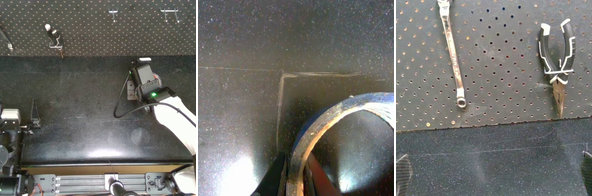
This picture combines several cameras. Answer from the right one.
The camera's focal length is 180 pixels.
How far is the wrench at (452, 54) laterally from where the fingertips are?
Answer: Left by 80mm
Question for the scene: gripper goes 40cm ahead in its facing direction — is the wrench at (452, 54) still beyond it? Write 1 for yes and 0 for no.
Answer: 0
